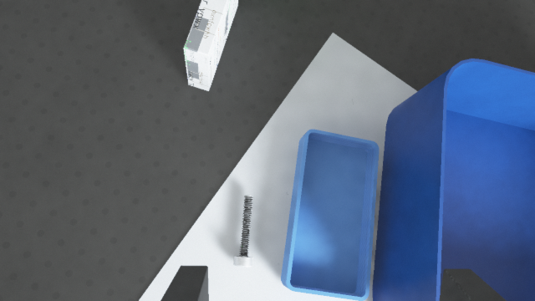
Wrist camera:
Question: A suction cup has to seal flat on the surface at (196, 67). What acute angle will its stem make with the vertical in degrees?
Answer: About 90°

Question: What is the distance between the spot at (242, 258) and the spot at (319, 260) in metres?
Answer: About 0.07 m

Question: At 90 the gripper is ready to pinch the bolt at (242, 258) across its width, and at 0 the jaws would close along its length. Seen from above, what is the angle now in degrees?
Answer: About 87°

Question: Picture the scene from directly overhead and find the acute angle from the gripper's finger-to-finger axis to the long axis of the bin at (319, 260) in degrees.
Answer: About 82°

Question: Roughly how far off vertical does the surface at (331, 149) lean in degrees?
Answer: About 90°

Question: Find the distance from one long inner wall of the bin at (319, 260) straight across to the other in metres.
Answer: About 0.06 m

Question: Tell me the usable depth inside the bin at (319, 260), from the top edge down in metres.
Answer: About 0.02 m

